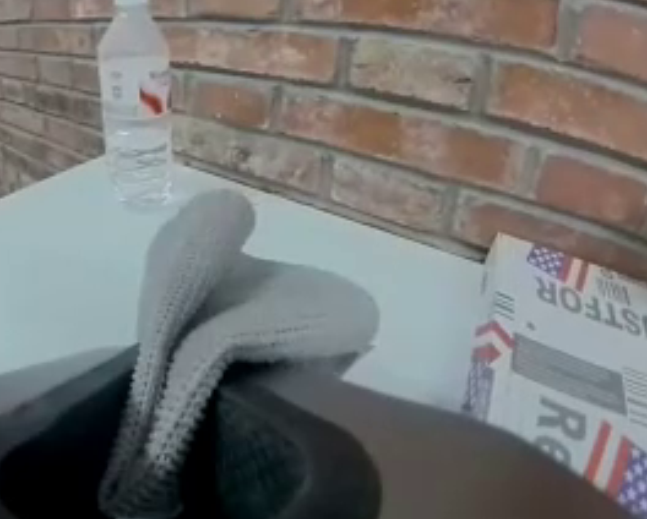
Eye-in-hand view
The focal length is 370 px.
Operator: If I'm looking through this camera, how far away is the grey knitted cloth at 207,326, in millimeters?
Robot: 94
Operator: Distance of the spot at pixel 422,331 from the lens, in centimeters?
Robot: 30.9
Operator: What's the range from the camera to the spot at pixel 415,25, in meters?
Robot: 0.293
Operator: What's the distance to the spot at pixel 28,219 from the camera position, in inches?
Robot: 11.7
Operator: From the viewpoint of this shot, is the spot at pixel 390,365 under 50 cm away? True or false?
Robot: true
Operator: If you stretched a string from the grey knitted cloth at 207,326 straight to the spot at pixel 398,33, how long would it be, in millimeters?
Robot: 310
